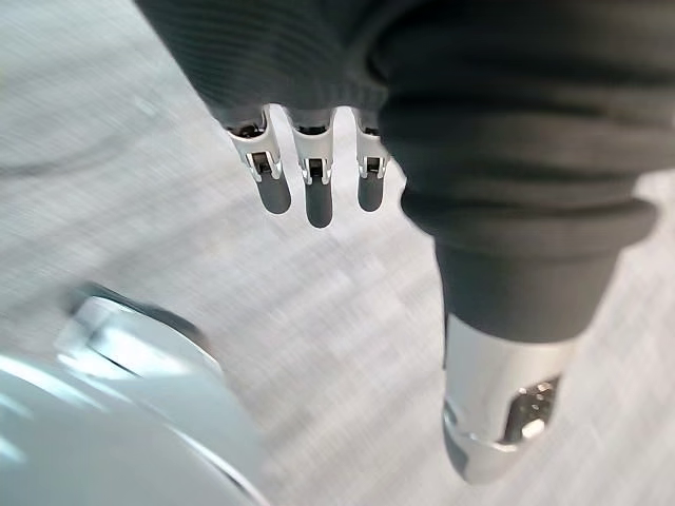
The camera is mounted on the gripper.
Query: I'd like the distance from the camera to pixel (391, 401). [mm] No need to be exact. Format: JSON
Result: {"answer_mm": 645}
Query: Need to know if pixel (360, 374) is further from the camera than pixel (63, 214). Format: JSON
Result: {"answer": true}
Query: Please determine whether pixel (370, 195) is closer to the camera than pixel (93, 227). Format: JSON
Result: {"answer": true}
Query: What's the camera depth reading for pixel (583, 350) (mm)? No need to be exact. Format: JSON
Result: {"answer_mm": 929}
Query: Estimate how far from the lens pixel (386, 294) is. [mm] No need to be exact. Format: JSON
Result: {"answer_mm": 646}
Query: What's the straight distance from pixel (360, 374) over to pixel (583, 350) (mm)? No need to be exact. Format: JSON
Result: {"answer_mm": 740}
